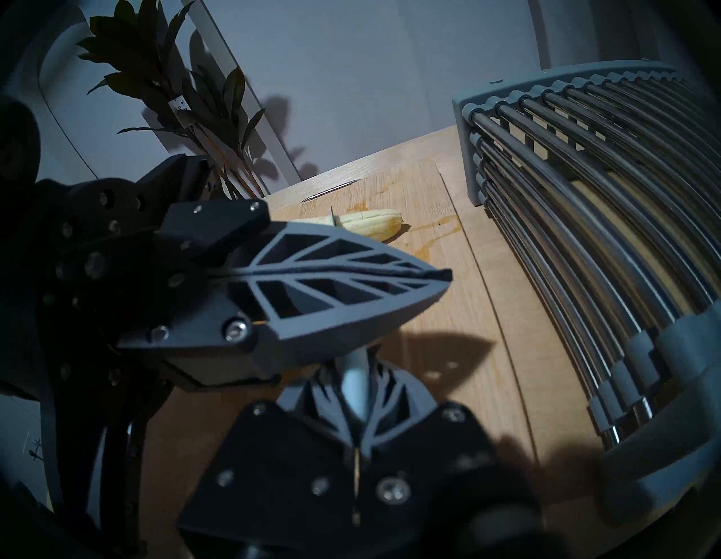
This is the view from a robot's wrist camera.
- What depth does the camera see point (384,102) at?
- Estimated at 50.9 in.
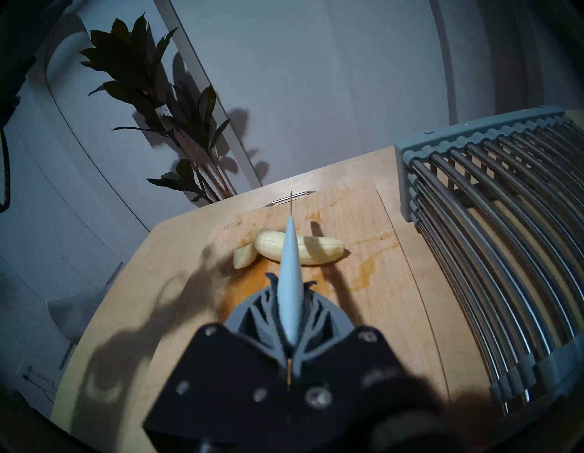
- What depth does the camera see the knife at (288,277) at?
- Estimated at 4.2 in.
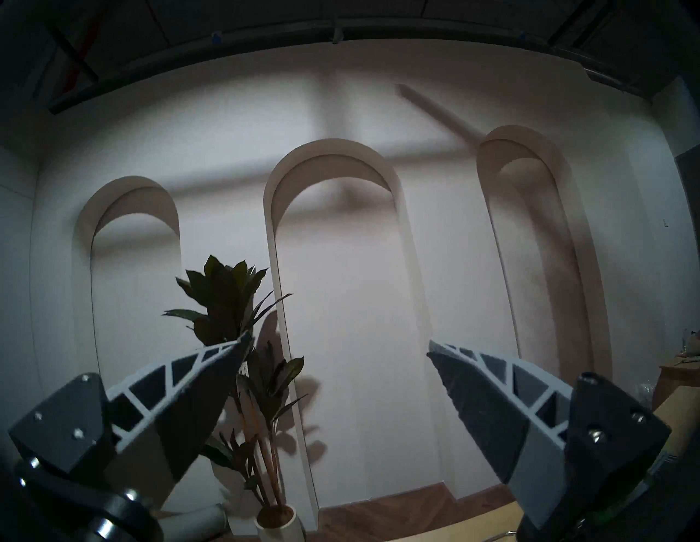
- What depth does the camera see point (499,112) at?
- Estimated at 64.5 in.
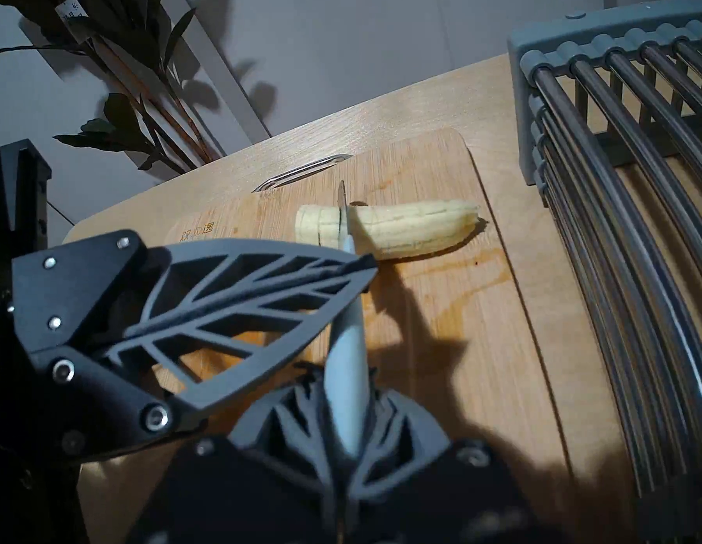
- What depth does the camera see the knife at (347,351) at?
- Estimated at 4.0 in.
